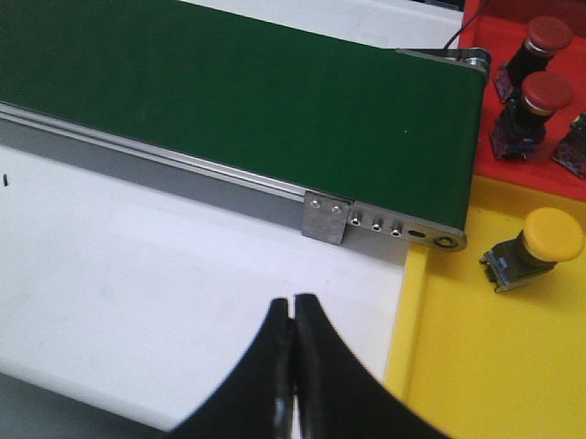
pointing at the red button at pixel (550,34): required horizontal and vertical move
A: left by 21.6 centimetres, then up by 7.5 centimetres B: right by 21.6 centimetres, then down by 7.5 centimetres C: left by 21.6 centimetres, then down by 7.5 centimetres D: right by 21.6 centimetres, then up by 7.5 centimetres
D
What's the approach-axis offset to the yellow tray at pixel (487,363) from the fingertips?
A: 65.4 centimetres B: 128.4 centimetres C: 17.0 centimetres D: 33.3 centimetres
C
How much reach is still needed along the approach axis to get level with the red button at pixel (550,34)?
A: 5.8 centimetres B: 10.2 centimetres C: 31.7 centimetres D: 18.0 centimetres
C
Moving forward 8 centimetres along where it's aimed, does the hand stay short of the yellow button at pixel (554,235)?
A: No B: Yes
B
